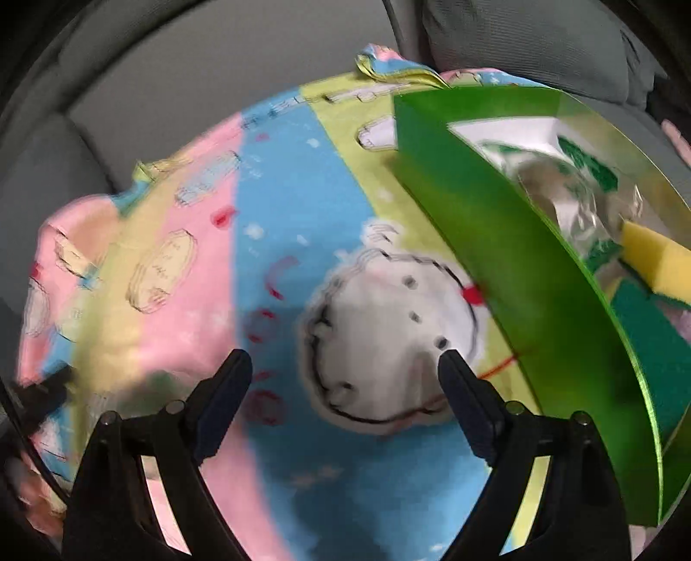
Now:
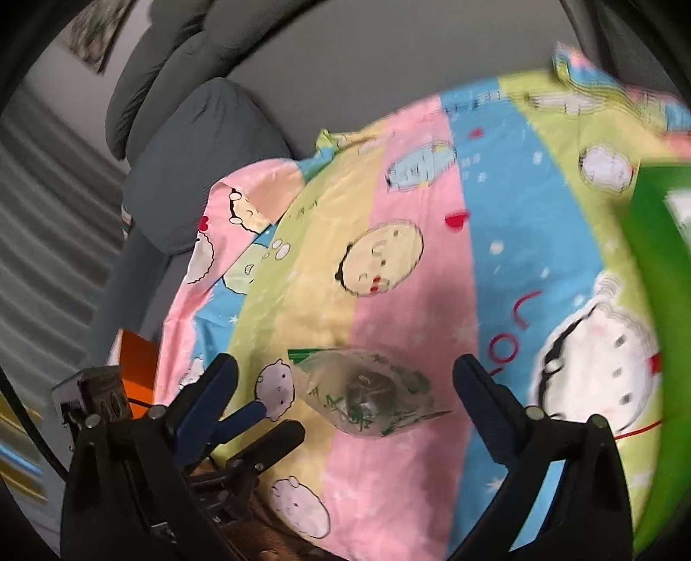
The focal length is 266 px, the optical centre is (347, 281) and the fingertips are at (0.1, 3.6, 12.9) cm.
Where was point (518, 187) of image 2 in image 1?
[291, 172]
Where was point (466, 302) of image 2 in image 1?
[227, 291]
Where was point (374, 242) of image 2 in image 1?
[157, 257]
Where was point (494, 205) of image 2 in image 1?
[263, 195]
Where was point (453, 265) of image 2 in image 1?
[218, 260]
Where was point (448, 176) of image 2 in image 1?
[226, 181]
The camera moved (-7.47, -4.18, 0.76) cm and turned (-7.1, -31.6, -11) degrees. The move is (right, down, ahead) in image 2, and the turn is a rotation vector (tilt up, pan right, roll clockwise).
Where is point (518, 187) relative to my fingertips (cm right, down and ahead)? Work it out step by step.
Match in image 1: (291, 172)
Lens distortion: too large to triangulate
Depth: about 21.6 cm
Right of the camera: about 17.4 cm
Down from the camera: about -9.6 cm
Offset = (right, down, depth) - fingertips = (17.4, -9.6, 21.6) - (0.1, 3.6, 12.9) = (17.3, -13.2, 8.7) cm
If I closed now, would that point be between the fingertips? no
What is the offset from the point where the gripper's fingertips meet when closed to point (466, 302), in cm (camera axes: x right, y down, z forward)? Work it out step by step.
Match in image 1: (227, 291)
Lens distortion: too large to triangulate
Depth: about 19.9 cm
Right of the camera: about 9.6 cm
Down from the camera: about 1.7 cm
Offset = (right, down, depth) - fingertips = (9.6, 1.7, 19.9) - (0.1, 3.6, 12.9) = (9.5, -1.9, 7.0) cm
If I closed now, would that point be between the fingertips? no
